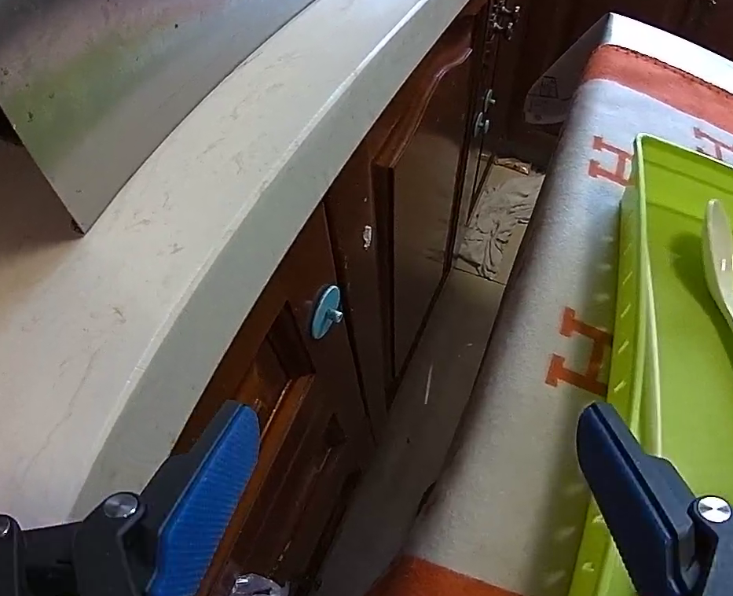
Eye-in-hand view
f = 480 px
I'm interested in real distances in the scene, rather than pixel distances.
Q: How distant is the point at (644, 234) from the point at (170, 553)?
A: About 8.8 in, straight-line.
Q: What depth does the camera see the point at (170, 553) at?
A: Roughly 2.7 in.
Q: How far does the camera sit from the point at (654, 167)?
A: Roughly 9.8 in.
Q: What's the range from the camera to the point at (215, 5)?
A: The camera is 6.4 in from the point at (215, 5).
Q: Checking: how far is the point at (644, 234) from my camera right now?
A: Somewhere near 7.9 in.
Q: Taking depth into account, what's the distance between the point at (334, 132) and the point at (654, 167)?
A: I'd say 7.8 in.
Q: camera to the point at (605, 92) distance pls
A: I'd say 13.0 in.
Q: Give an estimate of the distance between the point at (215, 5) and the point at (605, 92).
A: Straight line: 12.2 in.
